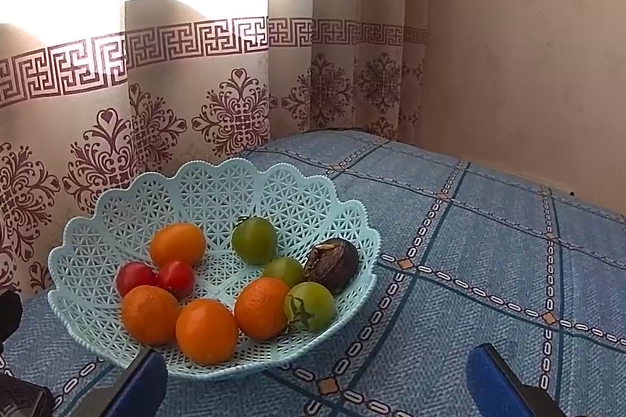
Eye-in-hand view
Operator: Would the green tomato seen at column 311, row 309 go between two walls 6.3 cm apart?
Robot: Yes.
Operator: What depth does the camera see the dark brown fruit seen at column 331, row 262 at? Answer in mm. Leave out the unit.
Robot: 228
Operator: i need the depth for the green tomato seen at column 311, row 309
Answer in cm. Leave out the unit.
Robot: 19.8
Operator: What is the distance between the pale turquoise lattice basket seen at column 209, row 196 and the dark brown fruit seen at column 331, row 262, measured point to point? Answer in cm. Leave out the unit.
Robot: 14.5
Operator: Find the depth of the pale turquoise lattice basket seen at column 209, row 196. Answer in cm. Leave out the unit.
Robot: 31.7
